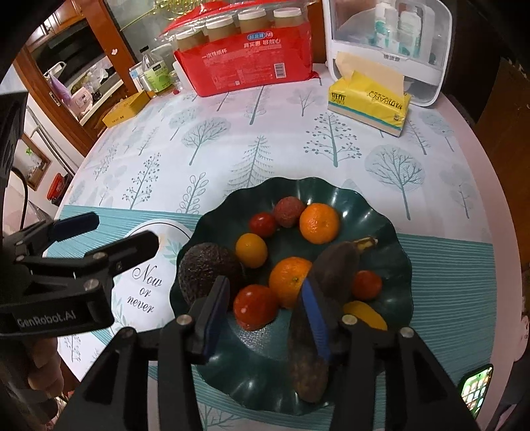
Quick check: the red tomato at [255, 307] wider than 20 mm? Answer yes or no. Yes.
what depth is the red tomato at [255, 307] at
Answer in mm. Roughly is fine. Use a full sentence. The red tomato at [255, 307] is at a depth of 142 mm.
